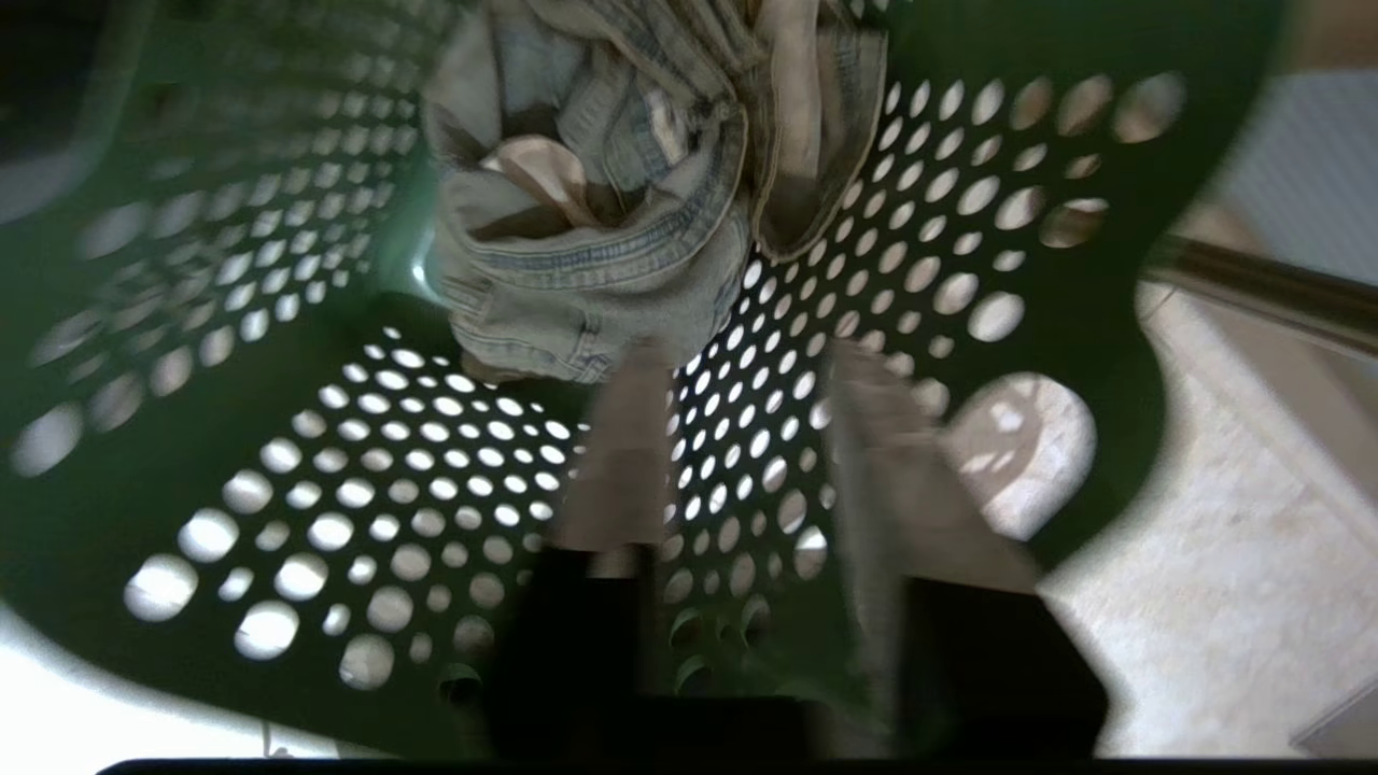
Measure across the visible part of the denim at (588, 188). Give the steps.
True span ≈ 19.2 cm
Opposite edges: (438, 197), (776, 177)
Span in the image = √((776 − 438)² + (197 − 177)²) = 339 px
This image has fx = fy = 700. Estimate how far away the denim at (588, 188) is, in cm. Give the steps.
Depth = focal length × true span ÷ span in the image = 700 × 19.2 ÷ 339 = 39.6 cm
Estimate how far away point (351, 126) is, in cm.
32.3
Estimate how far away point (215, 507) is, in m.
0.30
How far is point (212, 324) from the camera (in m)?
0.30
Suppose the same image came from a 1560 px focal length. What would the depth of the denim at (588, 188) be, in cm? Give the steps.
Depth = focal length × true span ÷ span in the image = 1560 × 19.2 ÷ 339 = 88.4 cm
